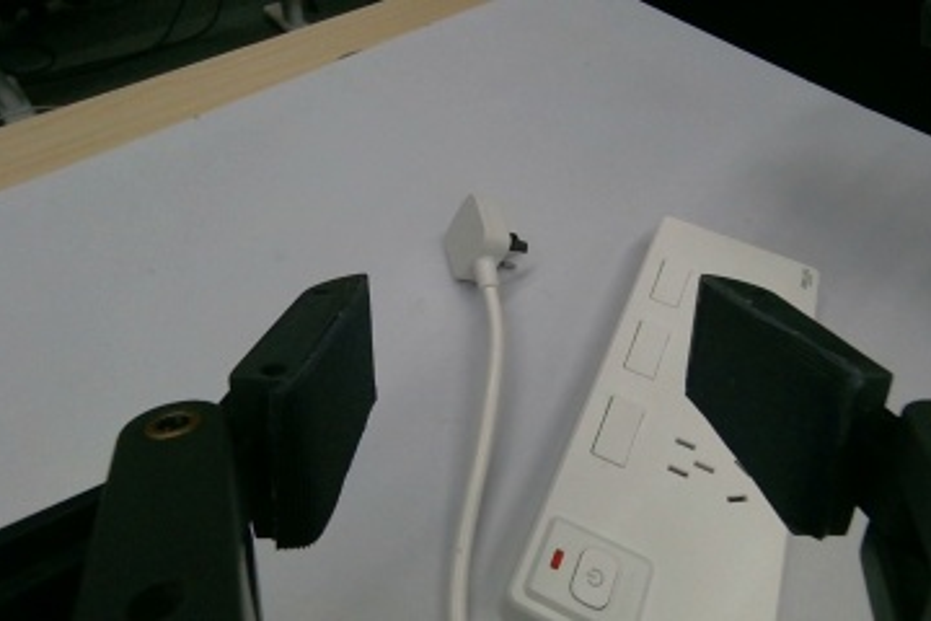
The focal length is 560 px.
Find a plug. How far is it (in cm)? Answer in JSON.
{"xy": [479, 239], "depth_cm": 27.6}
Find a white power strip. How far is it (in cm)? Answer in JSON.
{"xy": [658, 536], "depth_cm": 20.1}
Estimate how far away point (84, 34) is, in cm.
148.6
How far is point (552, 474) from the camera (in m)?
0.215
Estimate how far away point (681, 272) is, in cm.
28.3
